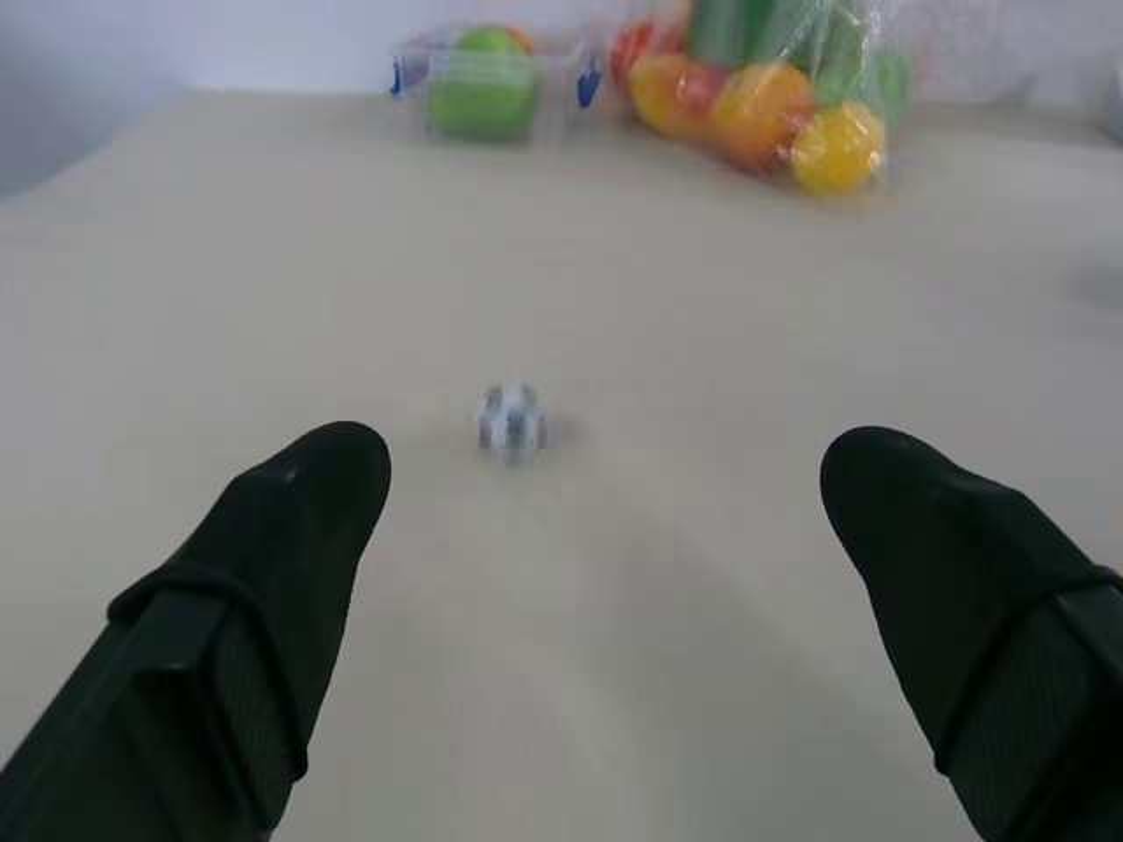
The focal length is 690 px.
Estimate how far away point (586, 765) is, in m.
0.137
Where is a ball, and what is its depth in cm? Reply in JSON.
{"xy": [509, 416], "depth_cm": 22.8}
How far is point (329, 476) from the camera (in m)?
0.085
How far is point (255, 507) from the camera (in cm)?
7.2
